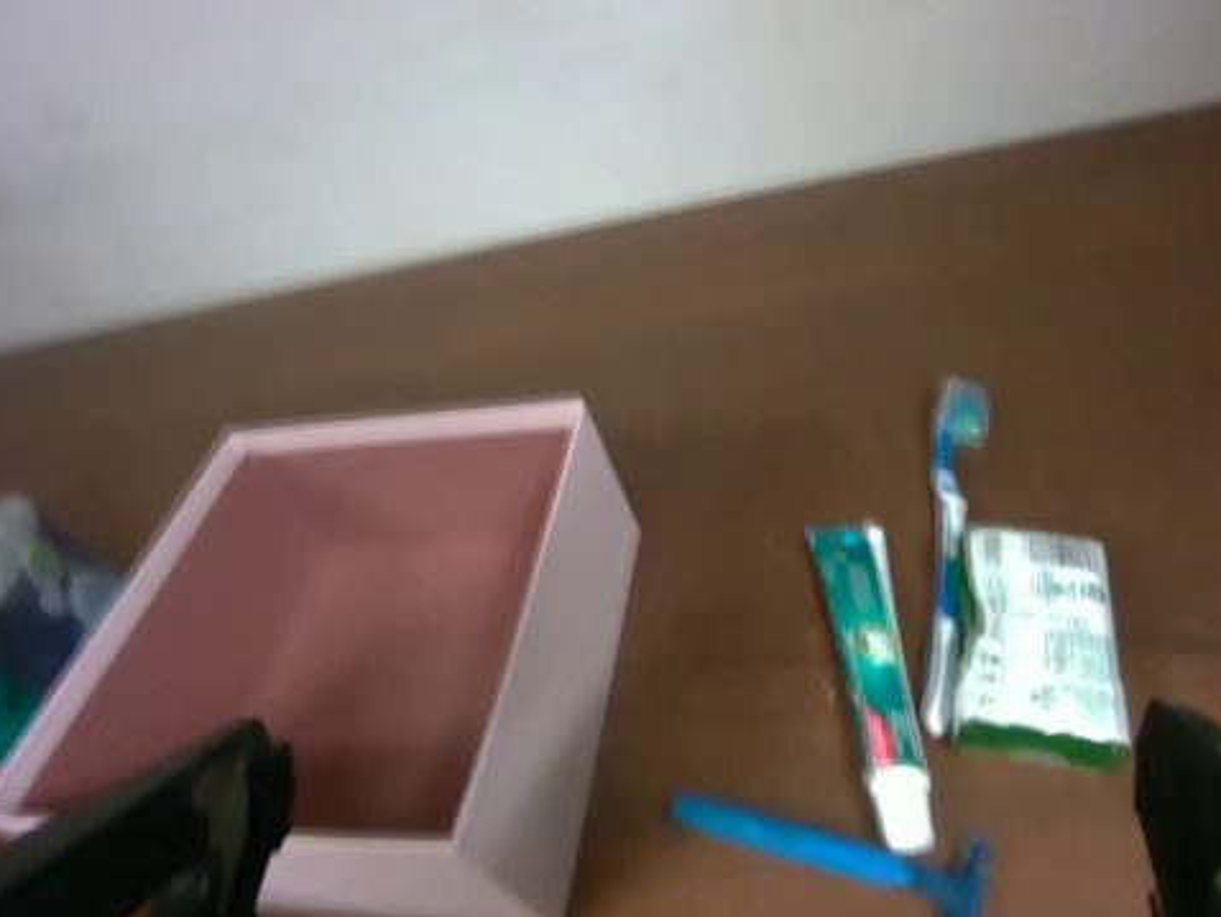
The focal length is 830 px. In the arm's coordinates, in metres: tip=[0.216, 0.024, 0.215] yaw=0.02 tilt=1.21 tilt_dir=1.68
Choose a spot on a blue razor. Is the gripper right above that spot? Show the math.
Blue razor: pixel (823, 851)
Where the gripper would land: below the image
Gap right in the image ≈ 0.001 m
Gap up in the image ≈ 0.064 m
Image right, in the arm's axes = (cos(yaw), sin(yaw)) = (cos(0.02), sin(0.02)) = (1.000, 0.020)
Image up, in the arm's axes = (-sin(yaw), cos(yaw)) = (-0.020, 1.000)
Move = gap right × image right + gap up × image up = 0.001 × (1.000, 0.020) + 0.064 × (-0.020, 1.000) = (0.000, 0.064) m
Goal = tip + move = (0.216, 0.024) + (0.000, 0.064) = (0.216, 0.088) m
Distance to move = √(0.000² + 0.064²) = 0.064 m
Lined up (within 0.02 m)? 0.064 ≥ 0.02, so no
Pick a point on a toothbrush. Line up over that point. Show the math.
Toothbrush: pixel (951, 537)
Where the gripper would land: below the image
Gap right in the image ≈ 0.072 m
Gap up in the image ≈ 0.191 m
Image right, in the arm's axes = (cos(yaw), sin(yaw)) = (cos(0.02), sin(0.02)) = (1.000, 0.020)
Image up, in the arm's axes = (-sin(yaw), cos(yaw)) = (-0.020, 1.000)
Move = gap right × image right + gap up × image up = 0.072 × (1.000, 0.020) + 0.191 × (-0.020, 1.000) = (0.068, 0.192) m
Goal = tip + move = (0.216, 0.024) + (0.068, 0.192) = (0.284, 0.216) m
Distance to move = √(0.068² + 0.192²) = 0.204 m
Already lined up (within 0.02 m)? 0.204 ≥ 0.02, so no
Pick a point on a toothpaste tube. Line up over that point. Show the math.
Toothpaste tube: pixel (867, 670)
Where the gripper would land: below the image
Gap right in the image ≈ 0.026 m
Gap up in the image ≈ 0.123 m
Image right, in the arm's axes = (cos(yaw), sin(yaw)) = (cos(0.02), sin(0.02)) = (1.000, 0.020)
Image up, in the arm's axes = (-sin(yaw), cos(yaw)) = (-0.020, 1.000)
Move = gap right × image right + gap up × image up = 0.026 × (1.000, 0.020) + 0.123 × (-0.020, 1.000) = (0.024, 0.124) m
Goal = tip + move = (0.216, 0.024) + (0.024, 0.124) = (0.240, 0.148) m
Distance to move = √(0.024² + 0.124²) = 0.126 m
Already lined up (within 0.02 m)? 0.126 ≥ 0.02, so no
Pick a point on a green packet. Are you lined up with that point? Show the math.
Green packet: pixel (1040, 639)
Where the gripper would land: below the image
Gap right in the image ≈ 0.089 m
Gap up in the image ≈ 0.122 m
Image right, in the arm's axes = (cos(yaw), sin(yaw)) = (cos(0.02), sin(0.02)) = (1.000, 0.020)
Image up, in the arm's axes = (-sin(yaw), cos(yaw)) = (-0.020, 1.000)
Move = gap right × image right + gap up × image up = 0.089 × (1.000, 0.020) + 0.122 × (-0.020, 1.000) = (0.087, 0.124) m
Goal = tip + move = (0.216, 0.024) + (0.087, 0.124) = (0.303, 0.148) m
Distance to move = √(0.087² + 0.124²) = 0.151 m
Lined up (within 0.02 m)? 0.151 ≥ 0.02, so no
